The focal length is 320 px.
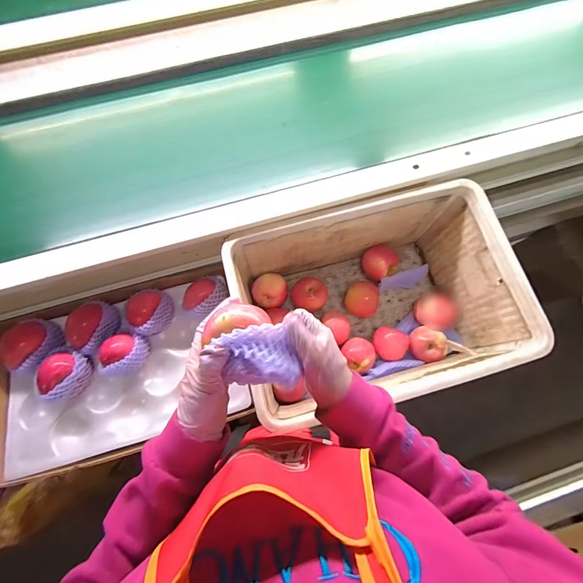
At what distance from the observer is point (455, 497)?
1.058ft

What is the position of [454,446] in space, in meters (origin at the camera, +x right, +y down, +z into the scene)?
(0.656, 0.621, 1.289)

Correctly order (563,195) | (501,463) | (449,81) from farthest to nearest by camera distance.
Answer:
(501,463) → (563,195) → (449,81)

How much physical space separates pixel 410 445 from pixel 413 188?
47.0 centimetres

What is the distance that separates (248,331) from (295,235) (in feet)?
1.11

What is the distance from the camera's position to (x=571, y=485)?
86.5 centimetres

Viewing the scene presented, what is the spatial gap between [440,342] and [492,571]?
1.807 ft

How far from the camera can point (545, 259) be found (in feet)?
4.21

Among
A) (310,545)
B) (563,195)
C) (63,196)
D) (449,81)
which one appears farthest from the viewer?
(63,196)

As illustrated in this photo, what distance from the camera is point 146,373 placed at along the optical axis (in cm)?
67.3

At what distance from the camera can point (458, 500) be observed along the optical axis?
322mm

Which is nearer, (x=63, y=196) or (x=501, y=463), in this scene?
(x=63, y=196)

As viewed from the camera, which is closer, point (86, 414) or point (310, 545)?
point (310, 545)

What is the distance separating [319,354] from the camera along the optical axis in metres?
0.33

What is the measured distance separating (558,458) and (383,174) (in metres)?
1.47

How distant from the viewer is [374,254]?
0.77 m

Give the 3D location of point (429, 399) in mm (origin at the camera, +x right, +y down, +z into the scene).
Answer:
(543, 421, 1252)

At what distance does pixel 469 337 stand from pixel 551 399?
1022 millimetres

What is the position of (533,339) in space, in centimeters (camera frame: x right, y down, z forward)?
(42.4, 8.3, 55.6)

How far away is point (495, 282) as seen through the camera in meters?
0.62

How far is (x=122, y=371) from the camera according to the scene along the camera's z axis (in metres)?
0.62

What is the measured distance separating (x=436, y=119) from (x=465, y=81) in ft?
0.36

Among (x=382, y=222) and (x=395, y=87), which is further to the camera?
(x=395, y=87)
